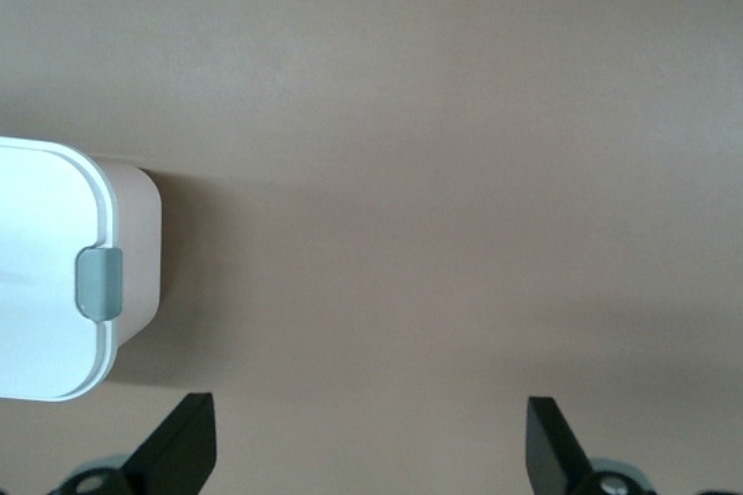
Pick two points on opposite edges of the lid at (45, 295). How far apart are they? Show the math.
Physical span ≈ 23.3 cm
Endpoints: (45, 143), (45, 399)
Apparent span = 399 - 143 = 256 px
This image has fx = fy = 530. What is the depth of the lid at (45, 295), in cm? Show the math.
Distance = focal length * physical span / apparent span = 530 * 23.3 / 256 = 48.2 cm
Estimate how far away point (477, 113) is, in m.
0.577
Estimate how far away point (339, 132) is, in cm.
58.7
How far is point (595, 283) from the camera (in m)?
0.594
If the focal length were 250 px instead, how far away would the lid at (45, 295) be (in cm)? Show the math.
Distance = focal length * physical span / apparent span = 250 * 23.3 / 256 = 22.8 cm
